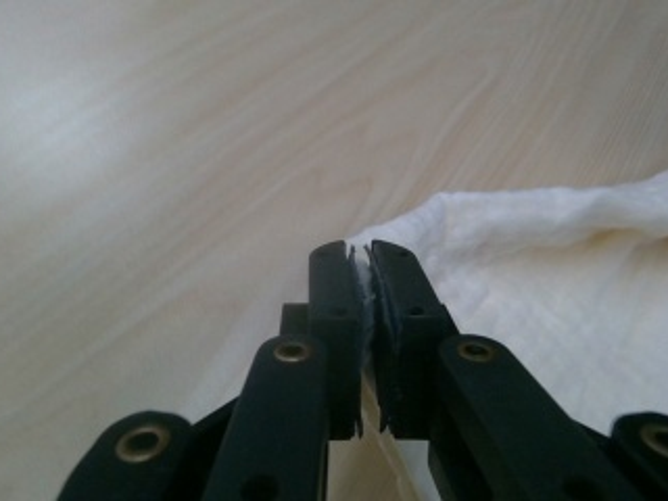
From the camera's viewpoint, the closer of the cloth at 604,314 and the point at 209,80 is the cloth at 604,314.
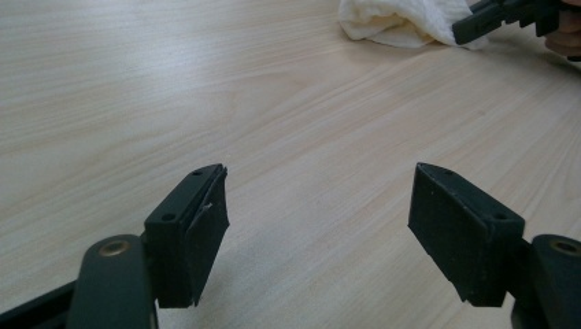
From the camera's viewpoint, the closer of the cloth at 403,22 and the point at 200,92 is the point at 200,92.
